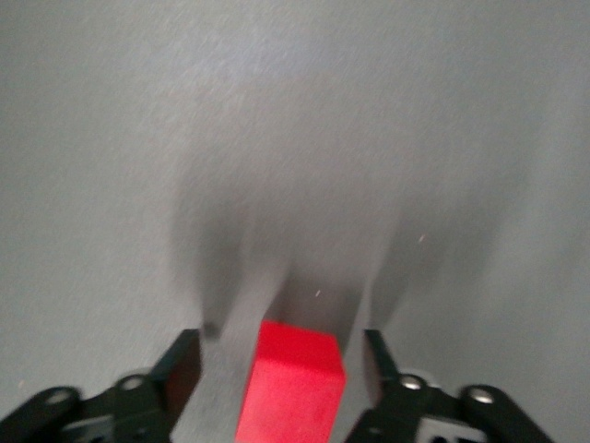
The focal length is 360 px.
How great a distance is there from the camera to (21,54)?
5.46 inches

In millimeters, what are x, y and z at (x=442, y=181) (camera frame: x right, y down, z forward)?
(61, -18, 150)

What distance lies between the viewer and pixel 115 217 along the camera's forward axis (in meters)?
0.15

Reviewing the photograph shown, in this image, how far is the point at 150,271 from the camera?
0.15m

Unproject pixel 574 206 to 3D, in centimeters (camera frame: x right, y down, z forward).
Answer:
(12.0, -0.7, 15.3)

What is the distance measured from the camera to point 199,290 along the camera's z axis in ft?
0.50

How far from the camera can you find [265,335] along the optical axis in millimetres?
142

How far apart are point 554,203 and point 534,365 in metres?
0.07

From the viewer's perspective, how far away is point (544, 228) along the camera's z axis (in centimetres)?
15.4

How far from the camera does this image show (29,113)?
0.14 metres

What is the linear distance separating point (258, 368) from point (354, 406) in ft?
0.21

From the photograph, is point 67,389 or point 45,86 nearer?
point 67,389

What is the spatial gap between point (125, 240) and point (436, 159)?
13.5cm

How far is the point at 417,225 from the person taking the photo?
0.15 meters

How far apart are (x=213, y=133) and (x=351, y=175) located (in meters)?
0.06

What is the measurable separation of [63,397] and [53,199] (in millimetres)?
81

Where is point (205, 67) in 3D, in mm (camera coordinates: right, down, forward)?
(-37, -62, 142)

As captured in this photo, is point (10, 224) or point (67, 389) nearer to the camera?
point (67, 389)

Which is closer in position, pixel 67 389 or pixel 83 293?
pixel 67 389

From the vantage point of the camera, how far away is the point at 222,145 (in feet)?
0.48

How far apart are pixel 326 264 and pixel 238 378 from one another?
6.5cm
